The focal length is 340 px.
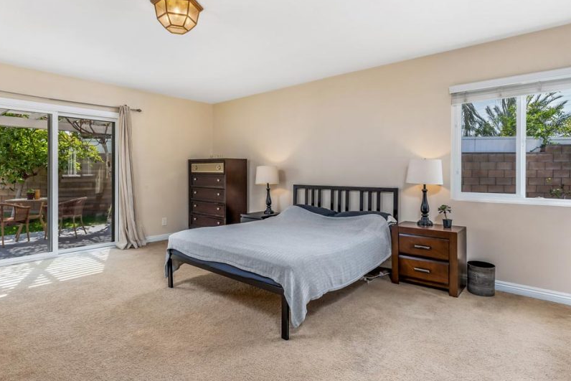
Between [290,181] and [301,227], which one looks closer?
[301,227]

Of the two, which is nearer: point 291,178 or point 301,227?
point 301,227

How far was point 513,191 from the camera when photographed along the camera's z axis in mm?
3522

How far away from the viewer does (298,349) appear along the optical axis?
93.5 inches

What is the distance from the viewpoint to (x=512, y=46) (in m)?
3.39

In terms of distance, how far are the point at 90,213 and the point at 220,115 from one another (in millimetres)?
2786

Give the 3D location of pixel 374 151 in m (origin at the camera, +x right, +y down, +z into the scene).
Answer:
(1.12, -0.50, 4.35)

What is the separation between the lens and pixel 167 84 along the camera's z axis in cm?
511

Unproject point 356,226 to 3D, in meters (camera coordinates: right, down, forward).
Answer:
(0.78, 0.39, 3.82)

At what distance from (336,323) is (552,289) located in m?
2.13

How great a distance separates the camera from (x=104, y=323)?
273cm

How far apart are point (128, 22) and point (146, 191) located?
3.17 meters

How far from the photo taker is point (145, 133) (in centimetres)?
555

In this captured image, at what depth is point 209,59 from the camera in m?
3.99

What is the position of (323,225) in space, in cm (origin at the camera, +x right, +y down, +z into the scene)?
(45, 41, 406)

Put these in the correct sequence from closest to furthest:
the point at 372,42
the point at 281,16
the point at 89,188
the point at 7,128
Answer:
1. the point at 281,16
2. the point at 372,42
3. the point at 7,128
4. the point at 89,188

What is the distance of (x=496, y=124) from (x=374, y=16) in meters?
1.79

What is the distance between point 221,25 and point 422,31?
189 centimetres

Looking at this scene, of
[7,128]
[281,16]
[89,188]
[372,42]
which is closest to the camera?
[281,16]

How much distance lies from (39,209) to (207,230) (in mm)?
2733

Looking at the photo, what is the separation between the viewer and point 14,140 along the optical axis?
14.3 feet

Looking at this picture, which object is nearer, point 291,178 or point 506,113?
point 506,113

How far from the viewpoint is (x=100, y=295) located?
3344mm
